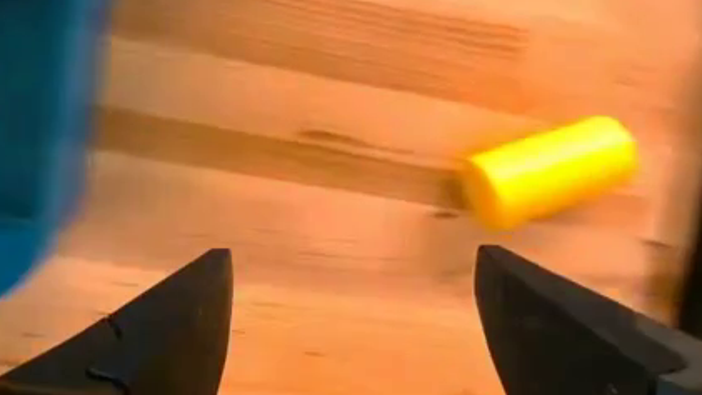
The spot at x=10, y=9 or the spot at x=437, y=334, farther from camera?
The spot at x=437, y=334.

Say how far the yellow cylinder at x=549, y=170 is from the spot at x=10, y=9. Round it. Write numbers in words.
Twenty-two centimetres.

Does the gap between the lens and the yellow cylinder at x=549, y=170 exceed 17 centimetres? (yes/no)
Yes.

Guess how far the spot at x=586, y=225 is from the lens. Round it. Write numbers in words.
Twenty-five centimetres.

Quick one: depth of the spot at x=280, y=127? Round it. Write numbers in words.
Twenty-two centimetres.

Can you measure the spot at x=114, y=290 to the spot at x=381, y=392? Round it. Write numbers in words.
Twelve centimetres.

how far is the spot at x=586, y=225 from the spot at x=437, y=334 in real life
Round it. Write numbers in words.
Eight centimetres.

